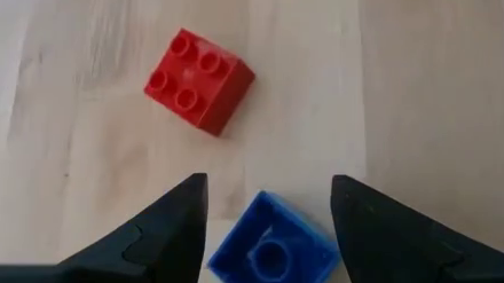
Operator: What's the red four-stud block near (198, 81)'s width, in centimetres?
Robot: Around 3.6 centimetres.
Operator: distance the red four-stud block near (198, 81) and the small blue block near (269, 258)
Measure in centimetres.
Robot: Around 6.9 centimetres.
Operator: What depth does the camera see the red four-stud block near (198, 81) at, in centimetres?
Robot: Around 14.3 centimetres.
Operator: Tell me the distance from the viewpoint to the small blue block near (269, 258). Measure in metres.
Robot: Around 0.126 metres.
